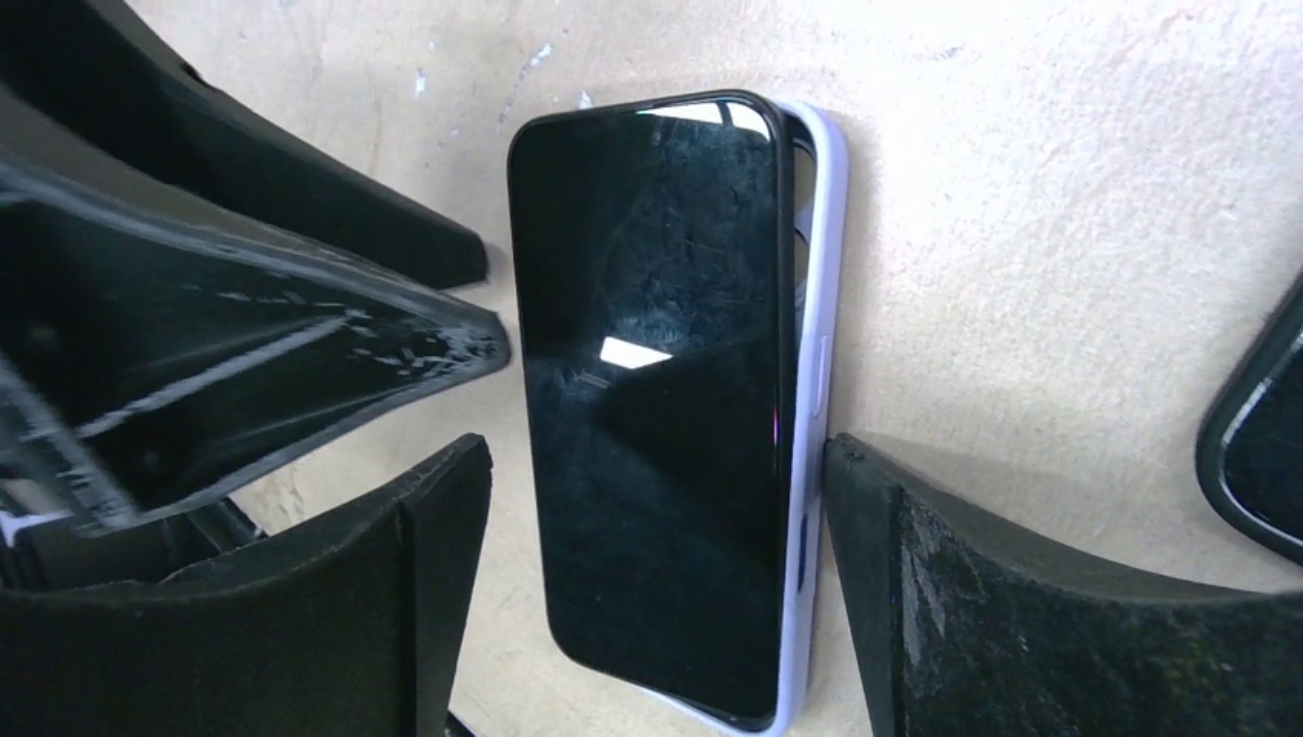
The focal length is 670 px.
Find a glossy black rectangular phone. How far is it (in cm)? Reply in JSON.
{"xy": [649, 185], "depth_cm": 14.1}
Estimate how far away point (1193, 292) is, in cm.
11.1
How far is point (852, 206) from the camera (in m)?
0.141
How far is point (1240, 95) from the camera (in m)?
0.104
